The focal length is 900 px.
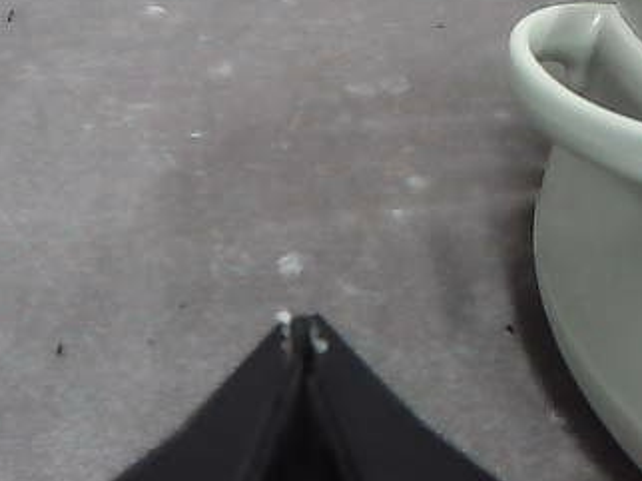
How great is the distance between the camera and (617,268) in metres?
0.230

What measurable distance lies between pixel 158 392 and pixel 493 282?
126 millimetres

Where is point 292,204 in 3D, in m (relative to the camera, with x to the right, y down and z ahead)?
(-0.012, -0.014, 0.362)

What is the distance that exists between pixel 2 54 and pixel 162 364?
23.4 centimetres

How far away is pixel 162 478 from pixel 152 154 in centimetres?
30.9

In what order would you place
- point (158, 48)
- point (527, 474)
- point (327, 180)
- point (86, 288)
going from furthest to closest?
point (158, 48) → point (327, 180) → point (86, 288) → point (527, 474)

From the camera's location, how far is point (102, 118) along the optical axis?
407mm

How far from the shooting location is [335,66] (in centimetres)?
45.6

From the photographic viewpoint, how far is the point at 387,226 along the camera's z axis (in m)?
0.354

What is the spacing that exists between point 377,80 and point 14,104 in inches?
6.86

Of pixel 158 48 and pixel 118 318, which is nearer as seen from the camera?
pixel 118 318

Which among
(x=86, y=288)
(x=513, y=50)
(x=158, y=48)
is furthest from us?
(x=158, y=48)

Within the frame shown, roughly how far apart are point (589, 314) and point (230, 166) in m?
0.181

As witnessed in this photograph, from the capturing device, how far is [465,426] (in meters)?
0.279

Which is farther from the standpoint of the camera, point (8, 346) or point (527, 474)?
point (8, 346)

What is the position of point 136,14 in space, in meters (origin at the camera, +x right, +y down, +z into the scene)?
(-0.103, -0.126, 0.494)

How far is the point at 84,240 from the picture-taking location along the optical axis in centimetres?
33.8

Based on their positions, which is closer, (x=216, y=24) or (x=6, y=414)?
(x=6, y=414)

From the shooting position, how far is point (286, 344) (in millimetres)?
122

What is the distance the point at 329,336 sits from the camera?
12.3 centimetres

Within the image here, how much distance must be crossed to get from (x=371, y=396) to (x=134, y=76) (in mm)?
362

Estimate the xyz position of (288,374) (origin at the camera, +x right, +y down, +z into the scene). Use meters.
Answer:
(-0.004, 0.016, 0.111)

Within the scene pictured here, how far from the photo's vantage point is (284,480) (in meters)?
0.110
